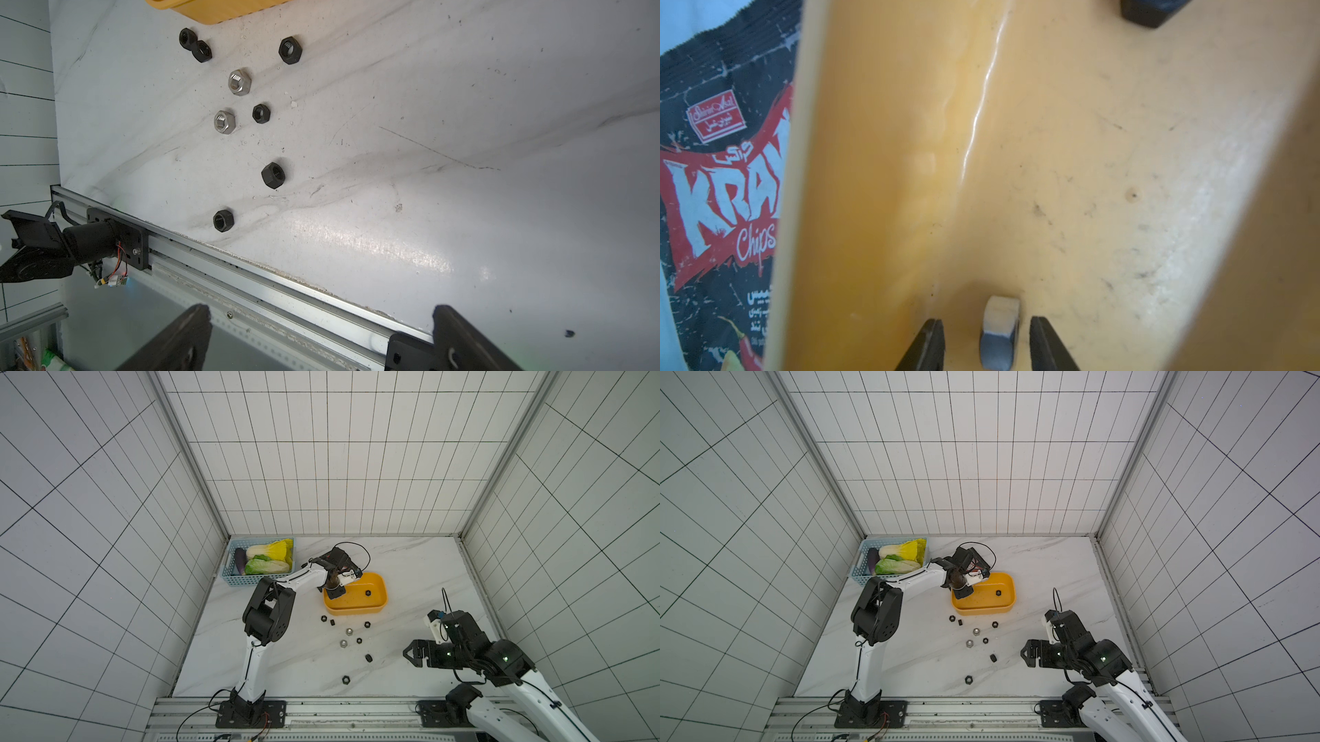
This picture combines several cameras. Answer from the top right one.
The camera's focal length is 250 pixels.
the silver nut at <999, 334> left-right offset (centimeters; positive means right) = +0.8
